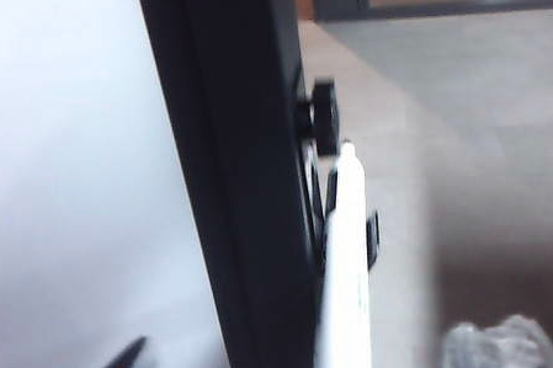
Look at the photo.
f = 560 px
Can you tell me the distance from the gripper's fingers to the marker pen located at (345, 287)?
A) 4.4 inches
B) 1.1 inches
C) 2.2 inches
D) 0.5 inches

C

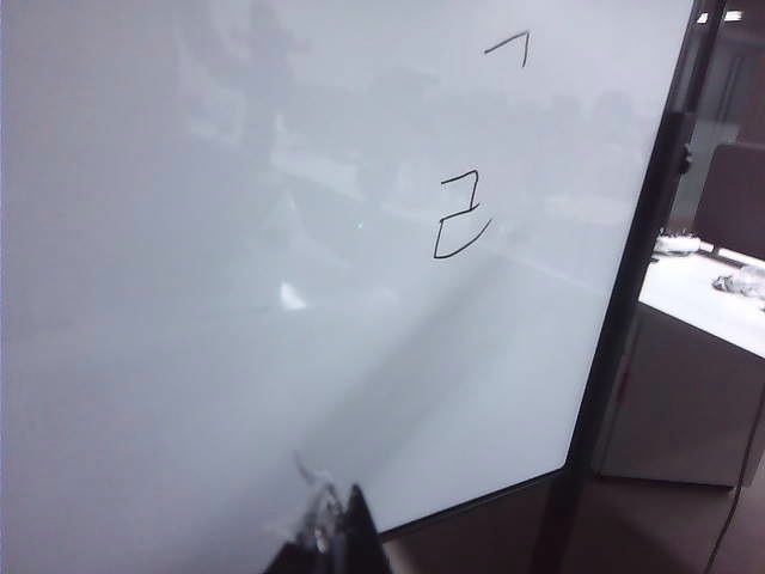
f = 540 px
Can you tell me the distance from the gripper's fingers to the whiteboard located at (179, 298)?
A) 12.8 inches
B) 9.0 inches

A

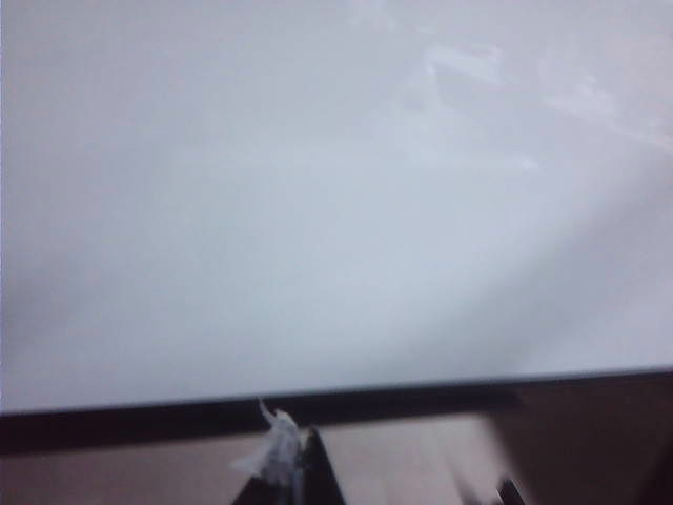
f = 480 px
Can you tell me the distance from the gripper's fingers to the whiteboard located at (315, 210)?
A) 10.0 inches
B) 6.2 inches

A

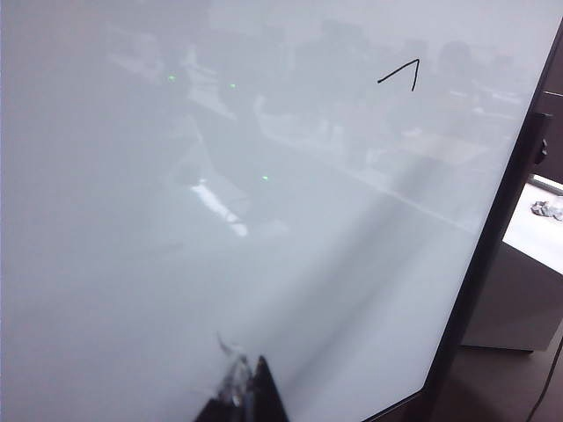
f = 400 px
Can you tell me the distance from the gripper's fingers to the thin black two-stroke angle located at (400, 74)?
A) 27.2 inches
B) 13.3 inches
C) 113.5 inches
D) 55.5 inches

B

